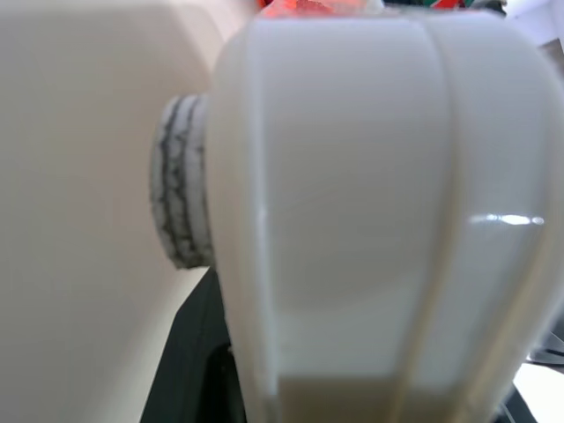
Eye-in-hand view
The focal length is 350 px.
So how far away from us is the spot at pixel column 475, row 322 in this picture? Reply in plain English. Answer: Around 6.4 cm.
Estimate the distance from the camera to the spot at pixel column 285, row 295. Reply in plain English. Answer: Its depth is about 6.1 cm.
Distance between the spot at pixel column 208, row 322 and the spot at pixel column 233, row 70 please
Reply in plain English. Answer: It comes to 4.8 cm.
